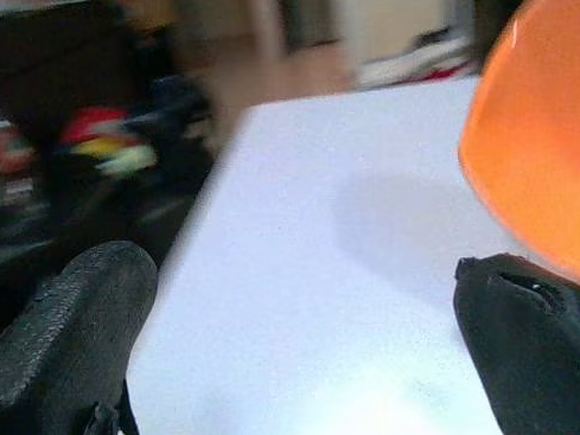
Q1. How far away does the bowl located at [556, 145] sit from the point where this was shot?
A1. ~11.1 in

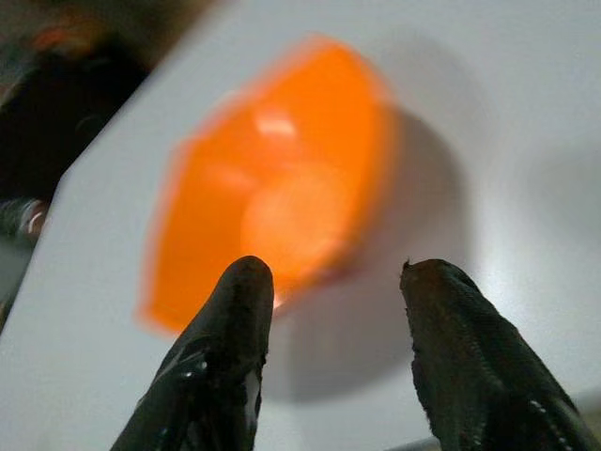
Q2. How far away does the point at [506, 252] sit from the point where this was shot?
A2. ~6.9 in

